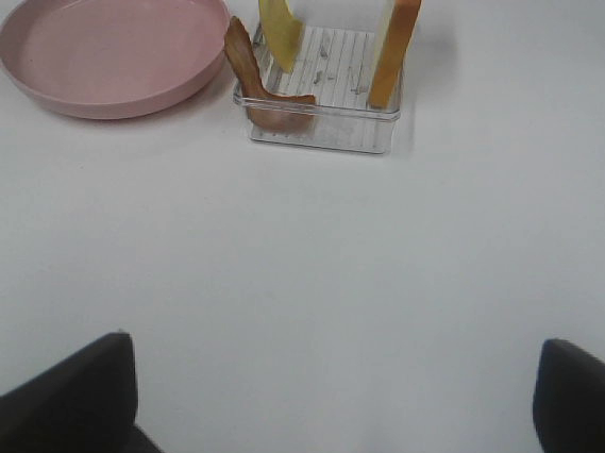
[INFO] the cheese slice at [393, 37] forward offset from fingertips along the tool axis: 0.342 m
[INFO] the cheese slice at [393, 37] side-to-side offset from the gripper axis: 0.049 m right
